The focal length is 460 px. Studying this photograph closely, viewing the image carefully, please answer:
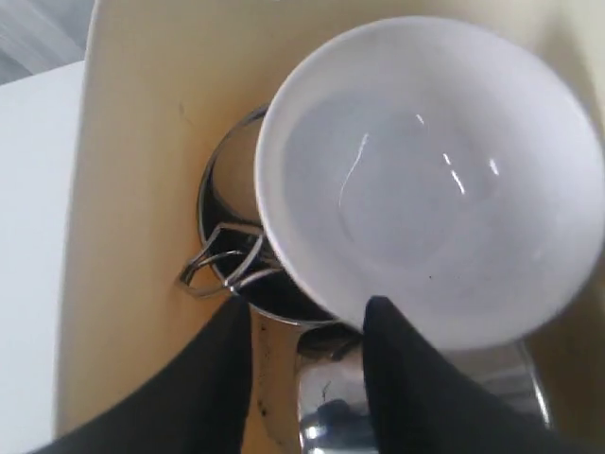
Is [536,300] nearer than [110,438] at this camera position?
No

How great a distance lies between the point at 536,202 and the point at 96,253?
0.153 m

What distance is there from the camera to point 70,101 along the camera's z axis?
0.357 m

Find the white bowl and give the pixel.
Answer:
(424, 181)

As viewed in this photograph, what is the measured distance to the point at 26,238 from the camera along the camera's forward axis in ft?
1.069

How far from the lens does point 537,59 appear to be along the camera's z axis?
0.170m

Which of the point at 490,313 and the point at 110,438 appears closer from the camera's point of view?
the point at 110,438

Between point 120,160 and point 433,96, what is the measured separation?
0.118 metres

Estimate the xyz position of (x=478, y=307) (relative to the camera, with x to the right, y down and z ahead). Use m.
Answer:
(0.058, 0.033, 0.153)

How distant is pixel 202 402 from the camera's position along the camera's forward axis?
0.235 ft

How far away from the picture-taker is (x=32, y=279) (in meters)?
0.315

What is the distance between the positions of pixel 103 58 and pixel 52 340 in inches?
8.26

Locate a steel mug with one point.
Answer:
[231, 235]

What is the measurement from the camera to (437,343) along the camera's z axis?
0.472ft

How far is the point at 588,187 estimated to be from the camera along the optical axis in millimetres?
161

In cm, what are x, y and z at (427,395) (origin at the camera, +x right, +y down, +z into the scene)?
(2.0, 3.0, 7.4)

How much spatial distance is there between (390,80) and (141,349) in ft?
0.433

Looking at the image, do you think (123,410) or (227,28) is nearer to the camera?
(123,410)

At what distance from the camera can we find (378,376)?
9.8 cm
